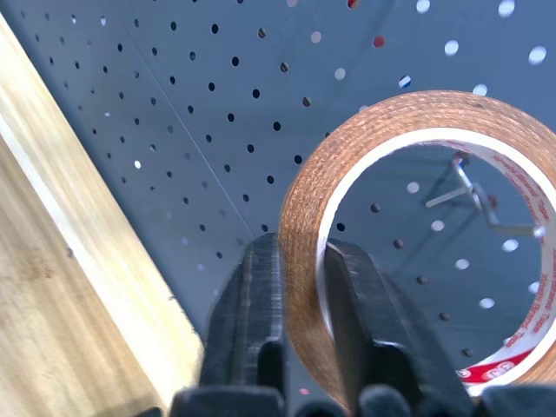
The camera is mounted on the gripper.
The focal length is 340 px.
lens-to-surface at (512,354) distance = 10.2 cm
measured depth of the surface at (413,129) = 9.5 cm
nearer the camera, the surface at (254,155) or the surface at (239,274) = the surface at (239,274)
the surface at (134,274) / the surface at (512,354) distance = 26.2 cm
